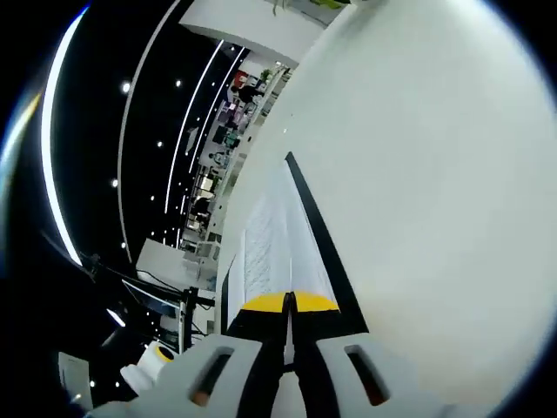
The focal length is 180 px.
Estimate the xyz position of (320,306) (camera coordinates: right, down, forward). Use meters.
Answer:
(0.018, 0.050, 0.087)

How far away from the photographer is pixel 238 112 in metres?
4.476

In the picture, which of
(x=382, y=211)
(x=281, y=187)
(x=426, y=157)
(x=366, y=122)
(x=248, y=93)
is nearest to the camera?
(x=426, y=157)

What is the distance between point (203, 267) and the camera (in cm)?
346.1

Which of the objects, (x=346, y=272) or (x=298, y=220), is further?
(x=298, y=220)

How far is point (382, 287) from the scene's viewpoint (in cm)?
9.5

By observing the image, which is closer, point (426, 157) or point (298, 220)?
point (426, 157)

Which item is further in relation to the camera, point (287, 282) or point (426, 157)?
point (287, 282)

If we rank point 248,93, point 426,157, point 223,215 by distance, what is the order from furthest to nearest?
point 248,93, point 223,215, point 426,157

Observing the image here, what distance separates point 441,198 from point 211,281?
459.9cm

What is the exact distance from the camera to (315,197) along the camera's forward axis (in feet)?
0.662

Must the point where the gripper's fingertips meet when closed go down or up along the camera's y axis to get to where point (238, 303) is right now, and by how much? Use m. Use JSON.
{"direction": "down", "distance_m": 0.111}

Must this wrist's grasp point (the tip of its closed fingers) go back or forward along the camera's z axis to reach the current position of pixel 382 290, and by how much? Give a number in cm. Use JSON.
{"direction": "back", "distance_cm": 3.1}

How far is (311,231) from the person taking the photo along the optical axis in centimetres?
18.2

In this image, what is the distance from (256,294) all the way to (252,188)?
37.5 cm

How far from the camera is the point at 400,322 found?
0.074 m

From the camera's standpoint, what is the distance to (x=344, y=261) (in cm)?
13.3

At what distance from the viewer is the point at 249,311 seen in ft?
0.260

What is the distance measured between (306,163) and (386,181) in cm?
14.9

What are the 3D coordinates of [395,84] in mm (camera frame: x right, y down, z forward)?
(107, -126, 123)

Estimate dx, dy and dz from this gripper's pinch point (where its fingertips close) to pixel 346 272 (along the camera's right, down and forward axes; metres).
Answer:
(0.041, -0.018, 0.001)

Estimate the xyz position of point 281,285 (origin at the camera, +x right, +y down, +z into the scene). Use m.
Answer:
(-0.005, 0.078, 0.189)

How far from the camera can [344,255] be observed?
135 millimetres

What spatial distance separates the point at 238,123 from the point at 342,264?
5157mm

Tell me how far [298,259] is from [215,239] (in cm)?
337.2

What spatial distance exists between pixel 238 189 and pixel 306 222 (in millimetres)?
724

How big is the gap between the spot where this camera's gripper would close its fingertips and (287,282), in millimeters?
55
